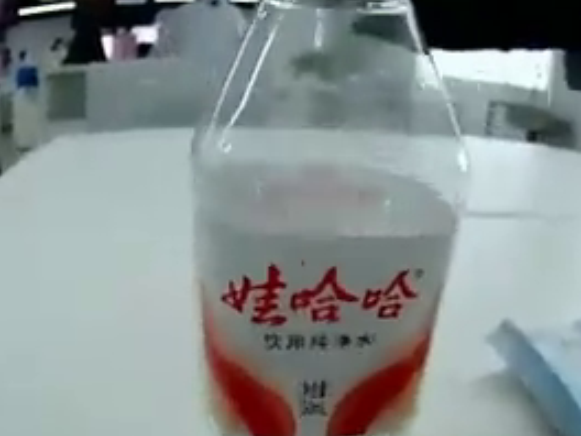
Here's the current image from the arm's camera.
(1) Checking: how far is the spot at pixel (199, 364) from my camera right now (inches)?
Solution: 8.5in.
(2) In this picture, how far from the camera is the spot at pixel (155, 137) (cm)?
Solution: 84.1cm.
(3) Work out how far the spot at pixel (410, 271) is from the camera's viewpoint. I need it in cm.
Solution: 8.0cm.
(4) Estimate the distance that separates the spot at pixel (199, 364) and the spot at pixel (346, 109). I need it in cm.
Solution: 17.5cm.
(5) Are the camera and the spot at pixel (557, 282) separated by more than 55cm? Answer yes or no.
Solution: No.
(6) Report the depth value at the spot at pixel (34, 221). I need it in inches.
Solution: 15.8in.
